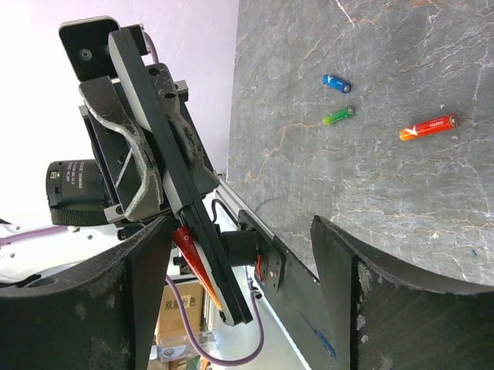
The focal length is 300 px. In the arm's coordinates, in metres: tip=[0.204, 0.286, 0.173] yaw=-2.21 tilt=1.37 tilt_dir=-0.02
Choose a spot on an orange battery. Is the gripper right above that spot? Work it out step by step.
Orange battery: at (182, 237)
Spot straight below the gripper: (241, 222)
Gap right in the image ≈ -0.002 m
Gap up in the image ≈ -0.006 m
Image right, in the arm's axes = (cos(yaw), sin(yaw)) = (cos(-2.21), sin(-2.21)) = (-0.597, -0.803)
Image up, in the arm's axes = (-sin(yaw), cos(yaw)) = (0.803, -0.597)
Move = gap right * image right + gap up * image up = -0.002 * (-0.597, -0.803) + (-0.006) * (0.803, -0.597) = (-0.004, 0.005) m
New position = tip + move = (0.204, 0.286) + (-0.004, 0.005) = (0.200, 0.291) m
Distance to move = sqrt((-0.004)^2 + 0.005^2) = 0.006 m
Lined up (within 0.02 m)? 0.006 < 0.02, so yes
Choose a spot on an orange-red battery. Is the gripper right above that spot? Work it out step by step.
Orange-red battery: at (448, 122)
Spot straight below the gripper: (241, 222)
Gap right in the image ≈ -0.002 m
Gap up in the image ≈ 0.062 m
Image right, in the arm's axes = (cos(yaw), sin(yaw)) = (cos(-2.21), sin(-2.21)) = (-0.597, -0.803)
Image up, in the arm's axes = (-sin(yaw), cos(yaw)) = (0.803, -0.597)
Move = gap right * image right + gap up * image up = -0.002 * (-0.597, -0.803) + 0.062 * (0.803, -0.597) = (0.051, -0.035) m
New position = tip + move = (0.204, 0.286) + (0.051, -0.035) = (0.255, 0.251) m
Distance to move = sqrt(0.051^2 + (-0.035)^2) = 0.062 m
Lined up (within 0.02 m)? 0.062 >= 0.02, so no
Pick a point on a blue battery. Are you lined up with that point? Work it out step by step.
Blue battery: at (335, 82)
Spot straight below the gripper: (241, 222)
Gap right in the image ≈ -0.122 m, ignoring height (the point only appears right of the landing spot because of the viewpoint)
Gap up in the image ≈ 0.134 m
Image right, in the arm's axes = (cos(yaw), sin(yaw)) = (cos(-2.21), sin(-2.21)) = (-0.597, -0.803)
Image up, in the arm's axes = (-sin(yaw), cos(yaw)) = (0.803, -0.597)
Move = gap right * image right + gap up * image up = -0.122 * (-0.597, -0.803) + 0.134 * (0.803, -0.597) = (0.180, 0.018) m
New position = tip + move = (0.204, 0.286) + (0.180, 0.018) = (0.384, 0.304) m
Distance to move = sqrt(0.180^2 + 0.018^2) = 0.181 m
Lined up (within 0.02 m)? 0.181 >= 0.02, so no
